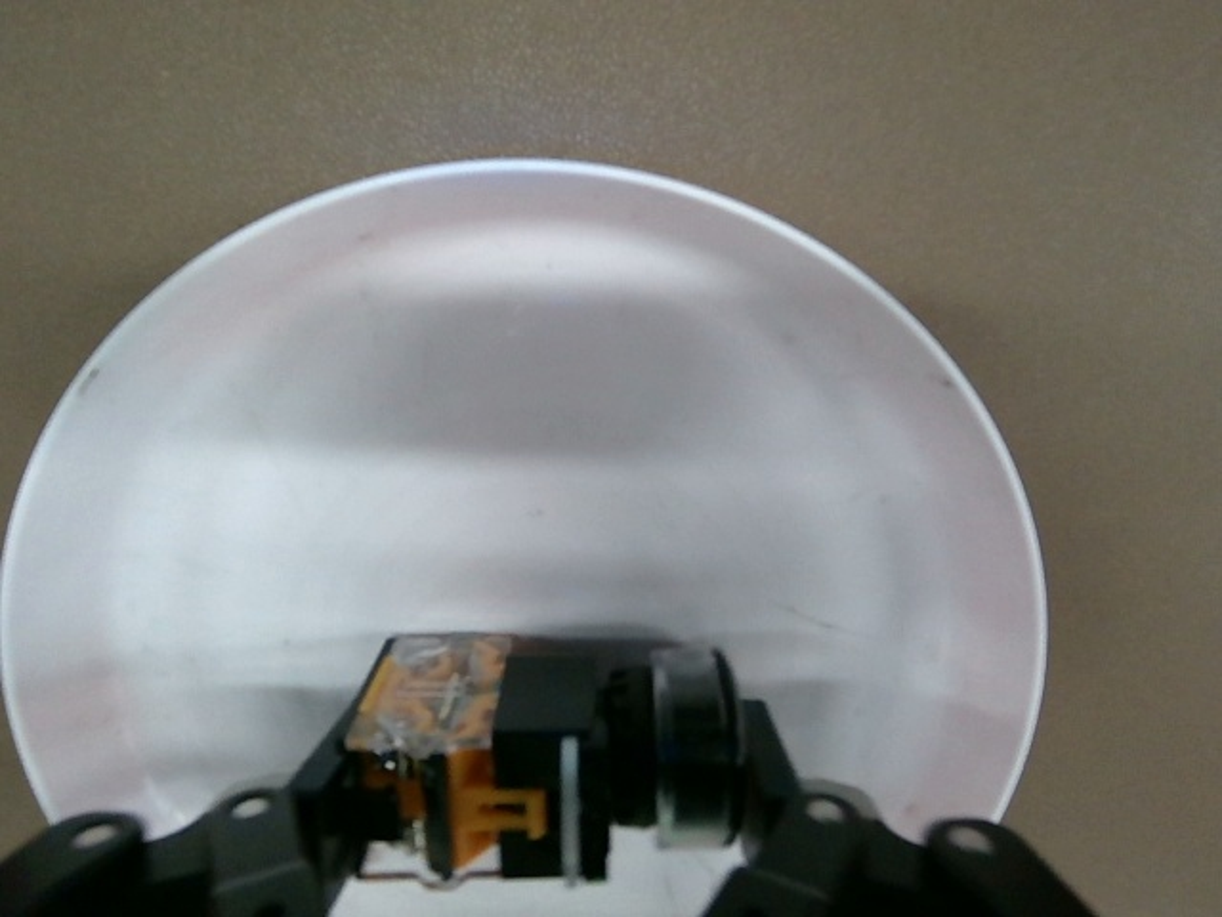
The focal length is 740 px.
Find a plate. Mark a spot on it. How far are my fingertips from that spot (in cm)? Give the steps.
Where the fingertips would meet: at (567, 730), depth ≈ 16.4 cm
Plate: at (566, 400), depth ≈ 13.6 cm
Ahead = object depth - fingertip depth = 13.6 - 16.4 = -2.8 cm
Right of the fingertips ≈ 0.2 cm
Down from the fingertips ≈ -7.1 cm
Total distance = √(ahead² + right² + down²) = √((-2.8)² + 0.2² + (-7.1)²) = 7.6 cm
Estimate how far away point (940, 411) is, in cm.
12.8
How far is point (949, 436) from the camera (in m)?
0.13
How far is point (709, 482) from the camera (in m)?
0.14
